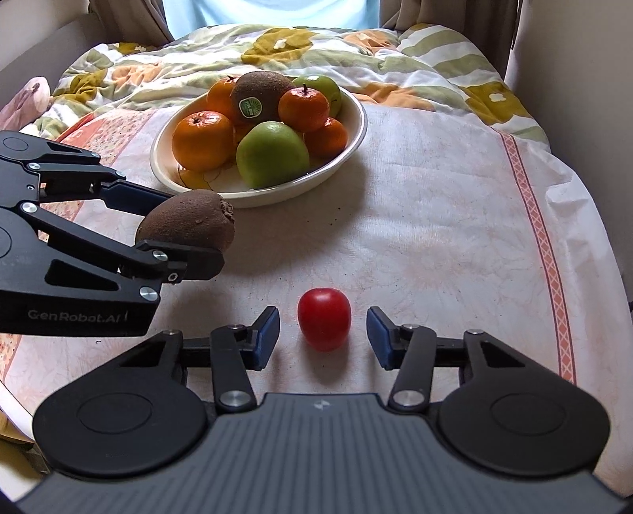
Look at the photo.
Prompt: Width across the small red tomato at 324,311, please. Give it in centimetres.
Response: Approx. 2.9 centimetres

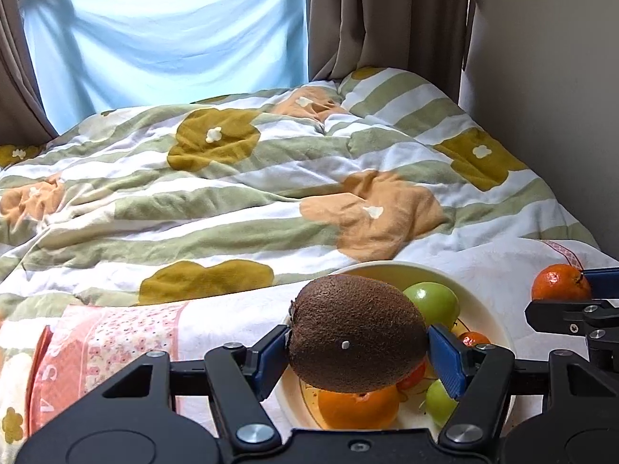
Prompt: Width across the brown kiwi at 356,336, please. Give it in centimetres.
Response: Approx. 5.3 centimetres

